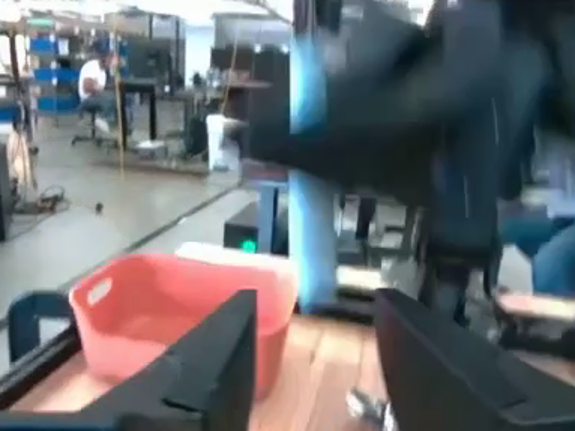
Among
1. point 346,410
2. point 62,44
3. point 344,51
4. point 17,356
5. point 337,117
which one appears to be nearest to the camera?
point 337,117

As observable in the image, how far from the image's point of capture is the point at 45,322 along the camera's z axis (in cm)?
50.6

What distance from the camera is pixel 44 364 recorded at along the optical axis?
0.442m

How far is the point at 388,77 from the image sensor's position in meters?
0.148

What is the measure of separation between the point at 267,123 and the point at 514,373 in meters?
0.087

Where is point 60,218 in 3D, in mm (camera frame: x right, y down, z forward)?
(-1729, 24, 3664)

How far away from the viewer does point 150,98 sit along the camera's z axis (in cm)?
531.2

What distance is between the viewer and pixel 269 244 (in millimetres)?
1826

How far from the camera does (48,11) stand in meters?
4.866

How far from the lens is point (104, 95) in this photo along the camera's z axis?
17.132 ft

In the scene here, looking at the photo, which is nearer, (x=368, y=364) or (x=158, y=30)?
(x=368, y=364)

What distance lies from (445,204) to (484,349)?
8.0 centimetres

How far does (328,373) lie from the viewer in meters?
0.483

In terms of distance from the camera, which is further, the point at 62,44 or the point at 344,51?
the point at 62,44

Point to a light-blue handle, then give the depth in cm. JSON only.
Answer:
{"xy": [311, 209], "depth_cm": 14.2}

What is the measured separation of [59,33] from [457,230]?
18.601ft

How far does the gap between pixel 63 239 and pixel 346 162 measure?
3.473m

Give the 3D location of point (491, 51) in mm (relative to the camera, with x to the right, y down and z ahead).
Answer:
(59, -47, 142)
